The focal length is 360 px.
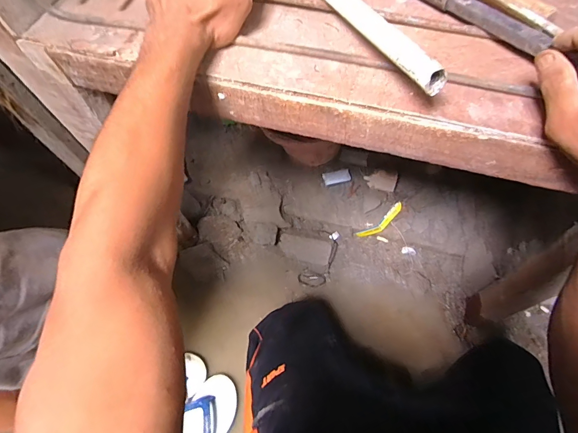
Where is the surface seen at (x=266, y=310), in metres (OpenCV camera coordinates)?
(-0.056, 0.241, 0.940)

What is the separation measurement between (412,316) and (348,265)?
0.203 meters

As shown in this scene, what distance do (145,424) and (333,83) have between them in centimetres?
32.4

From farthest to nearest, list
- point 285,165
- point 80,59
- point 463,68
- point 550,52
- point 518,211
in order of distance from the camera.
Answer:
1. point 285,165
2. point 518,211
3. point 80,59
4. point 463,68
5. point 550,52

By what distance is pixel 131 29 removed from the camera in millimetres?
437

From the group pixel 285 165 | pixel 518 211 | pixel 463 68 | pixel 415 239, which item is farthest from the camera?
pixel 285 165

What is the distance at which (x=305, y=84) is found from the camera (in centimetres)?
36.9

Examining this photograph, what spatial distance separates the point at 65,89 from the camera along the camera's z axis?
51.9cm

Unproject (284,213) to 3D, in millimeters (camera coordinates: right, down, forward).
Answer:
(-11, -7, 1007)

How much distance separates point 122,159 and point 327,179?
2.439ft

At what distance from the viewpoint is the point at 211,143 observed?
43.26 inches

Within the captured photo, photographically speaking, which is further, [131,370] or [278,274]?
[278,274]

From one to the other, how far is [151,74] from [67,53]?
7.37 inches

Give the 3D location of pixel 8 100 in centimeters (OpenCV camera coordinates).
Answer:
(-45.7, -19.1, 63.6)

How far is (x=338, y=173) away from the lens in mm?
1004

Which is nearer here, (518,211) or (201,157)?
(518,211)

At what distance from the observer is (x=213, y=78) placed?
1.303 ft

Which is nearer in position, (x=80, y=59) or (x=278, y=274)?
(x=80, y=59)

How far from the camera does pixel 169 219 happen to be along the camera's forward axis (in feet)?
1.057

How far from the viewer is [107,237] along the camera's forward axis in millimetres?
271

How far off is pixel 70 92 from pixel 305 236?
2.055 feet

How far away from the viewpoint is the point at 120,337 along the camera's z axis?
247 mm

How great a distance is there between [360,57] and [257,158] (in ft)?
2.356
